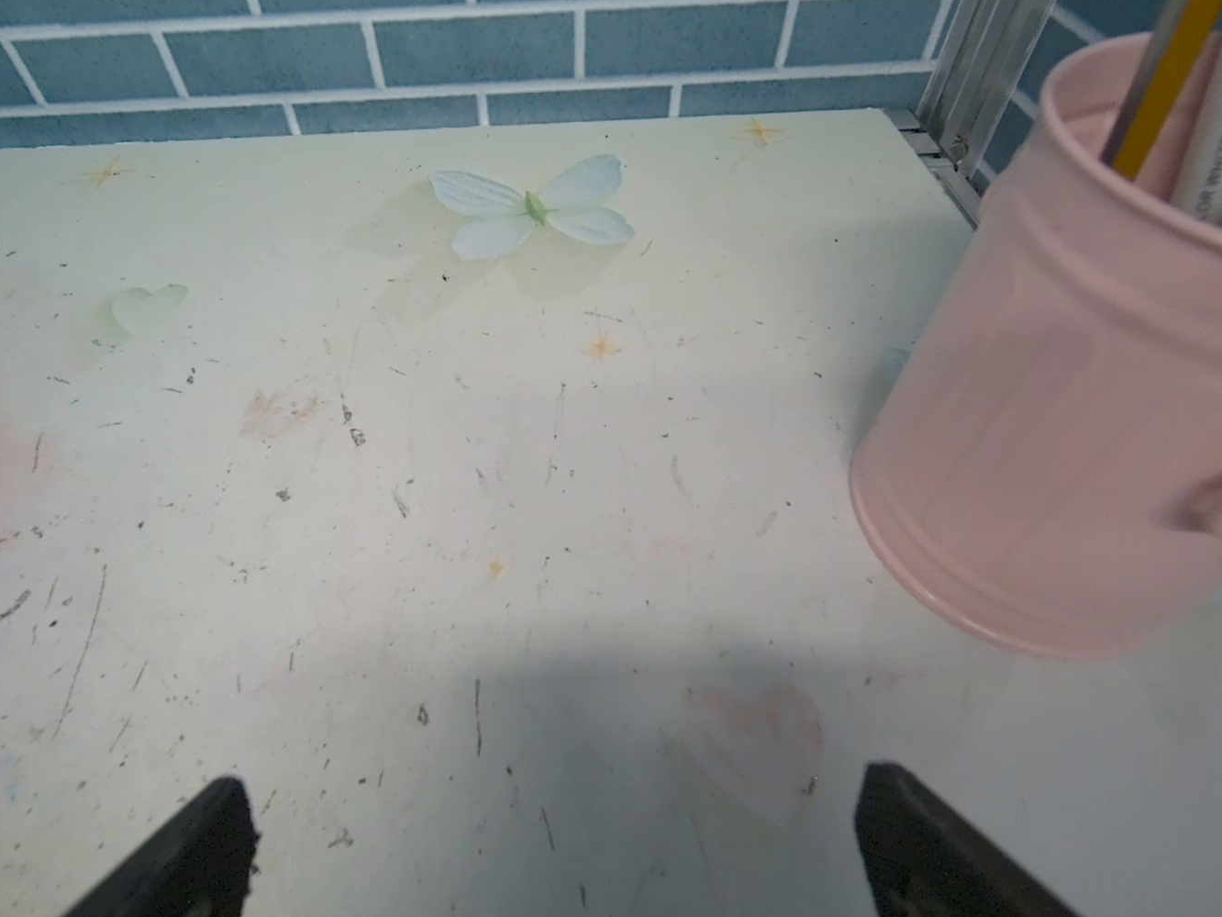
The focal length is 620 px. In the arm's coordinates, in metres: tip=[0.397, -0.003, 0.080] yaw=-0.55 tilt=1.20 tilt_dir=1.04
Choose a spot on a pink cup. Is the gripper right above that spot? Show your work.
Pink cup: at (1146, 412)
Spot straight below the gripper: (555, 883)
Offset right in the image: about 0.115 m
Offset up in the image: about 0.059 m
Image right, in the arm's axes = (cos(yaw), sin(yaw)) = (cos(-0.55), sin(-0.55)) = (0.853, -0.523)
Image up, in the arm's axes = (-sin(yaw), cos(yaw)) = (0.523, 0.853)
Move = offset right * image right + offset up * image up = 0.115 * (0.853, -0.523) + 0.059 * (0.523, 0.853) = (0.129, -0.010) m
Target = tip + move = (0.397, -0.003) + (0.129, -0.010) = (0.526, -0.013) m
Distance to move = sqrt(0.129^2 + (-0.010)^2) = 0.129 m
Lined up (within 0.02 m)? 0.129 >= 0.02, so no
